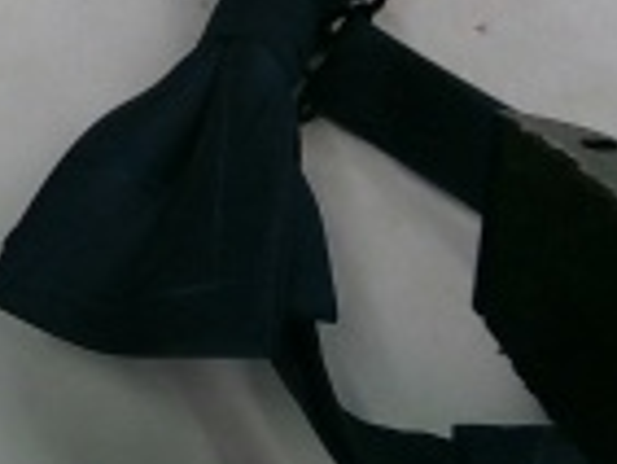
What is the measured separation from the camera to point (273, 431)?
15.2cm

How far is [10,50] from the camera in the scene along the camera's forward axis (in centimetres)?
17.7

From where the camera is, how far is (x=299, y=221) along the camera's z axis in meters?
0.147

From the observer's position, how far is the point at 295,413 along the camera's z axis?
153mm

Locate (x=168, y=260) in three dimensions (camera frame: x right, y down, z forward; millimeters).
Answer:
(-21, 4, 141)

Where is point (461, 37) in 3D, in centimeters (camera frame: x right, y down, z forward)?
(2.7, -3.5, 17.8)

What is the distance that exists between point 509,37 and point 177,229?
0.243ft

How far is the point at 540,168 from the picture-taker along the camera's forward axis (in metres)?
0.100

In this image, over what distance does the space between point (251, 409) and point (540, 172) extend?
70 mm

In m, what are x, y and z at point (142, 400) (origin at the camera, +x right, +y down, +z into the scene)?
(-0.027, 0.027, 0.153)

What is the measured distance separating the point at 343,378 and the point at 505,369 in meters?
0.024

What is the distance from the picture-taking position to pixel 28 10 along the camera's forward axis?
0.592 feet

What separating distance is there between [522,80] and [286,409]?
0.071 meters

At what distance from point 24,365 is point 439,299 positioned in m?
0.068

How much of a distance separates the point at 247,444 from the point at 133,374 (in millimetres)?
21

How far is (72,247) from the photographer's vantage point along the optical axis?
0.145 metres

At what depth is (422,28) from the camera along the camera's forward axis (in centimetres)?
17.9

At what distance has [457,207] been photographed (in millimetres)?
166
